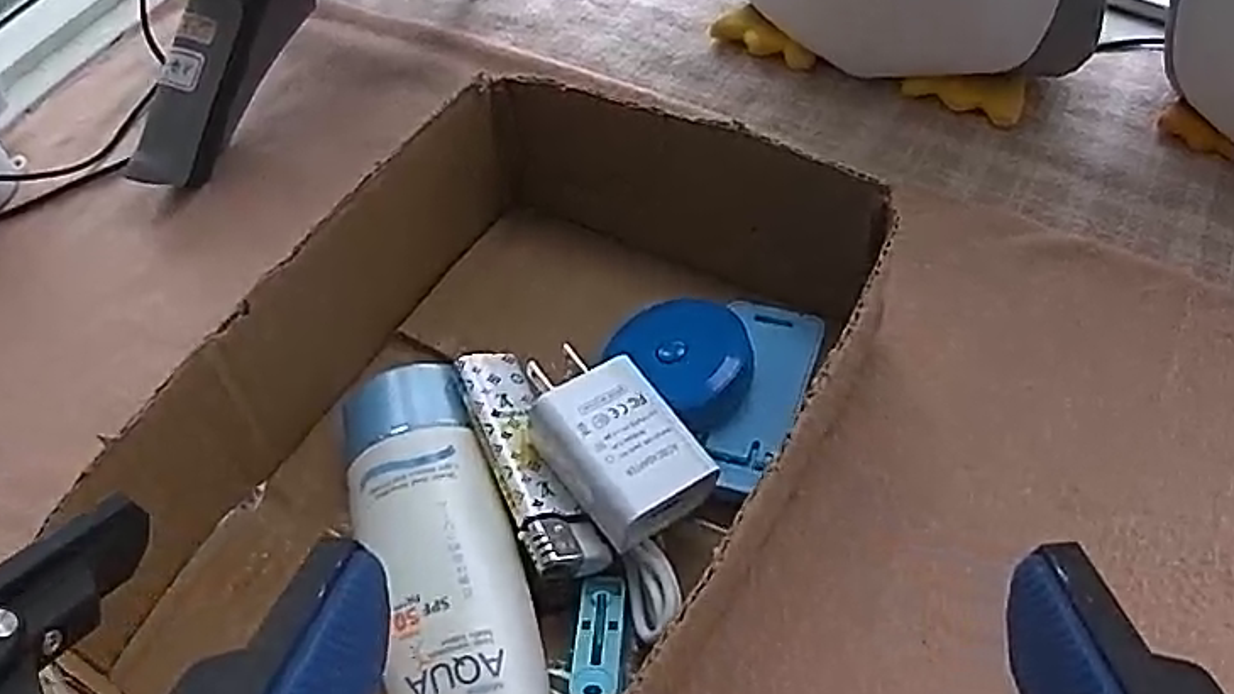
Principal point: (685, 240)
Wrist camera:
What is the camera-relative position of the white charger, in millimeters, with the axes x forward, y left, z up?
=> [292, 24, -44]
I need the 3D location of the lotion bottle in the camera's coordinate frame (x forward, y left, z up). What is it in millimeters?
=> [257, 59, -101]
